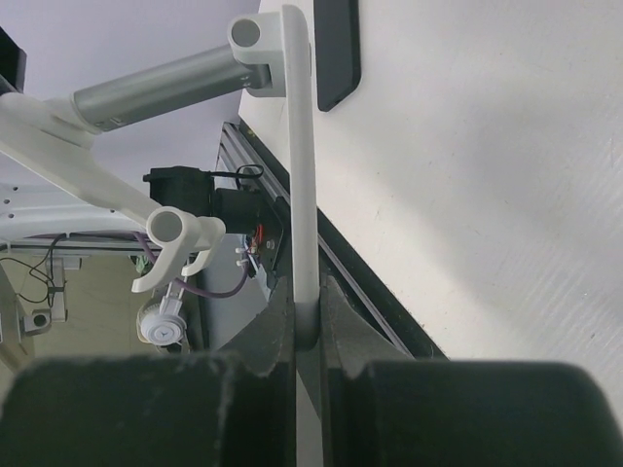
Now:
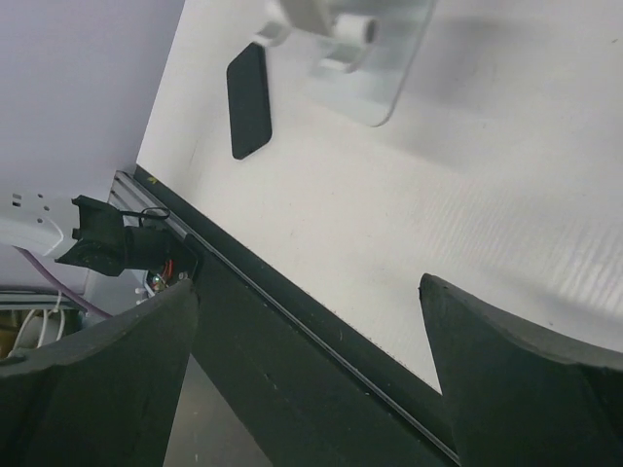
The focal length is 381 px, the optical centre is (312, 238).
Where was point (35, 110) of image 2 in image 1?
[144, 68]
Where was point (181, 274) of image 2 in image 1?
[269, 242]
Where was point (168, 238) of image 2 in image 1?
[259, 201]
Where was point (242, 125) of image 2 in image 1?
[328, 67]
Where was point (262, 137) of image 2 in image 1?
[349, 84]
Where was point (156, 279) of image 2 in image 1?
[252, 241]
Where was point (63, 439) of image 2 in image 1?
on the gripper
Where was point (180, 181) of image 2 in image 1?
[272, 136]
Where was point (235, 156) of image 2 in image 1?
[320, 107]
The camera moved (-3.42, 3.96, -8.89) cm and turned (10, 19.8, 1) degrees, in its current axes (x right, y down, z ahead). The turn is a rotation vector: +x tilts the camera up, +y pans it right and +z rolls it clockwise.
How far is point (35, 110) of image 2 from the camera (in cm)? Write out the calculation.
Match in image 1: (144, 68)
Lens distortion: small
Without the rotation = (144, 68) rotated by (-10, -19.8, -1) degrees = (-33, 116)
Parallax in x = -33 − 35 = -68 px
Pixels from centre = -33 − 312 = -345 px
Depth = (focal length × move right − pixels from centre × move ahead) / parallax = (381 × (-3.42) − (-345) × (-8.89)) / (-68) = (-1303.02 − 3067.05) / (-68) = -4370.07 / (-68) = 64.3 cm
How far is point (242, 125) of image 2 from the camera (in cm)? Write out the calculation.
Match in image 1: (328, 67)
Lens distortion: small
Without the rotation = (328, 67) rotated by (-10, -19.8, -1) degrees = (193, 137)
Parallax in x = 193 − 242 = -49 px
Pixels from centre = 193 − 312 = -119 px
Depth = (focal length × move right − pixels from centre × move ahead) / parallax = (381 × (-3.42) − (-119) × (-8.89)) / (-49) = (-1303.02 − 1057.91) / (-49) = -2360.93 / (-49) = 48.2 cm
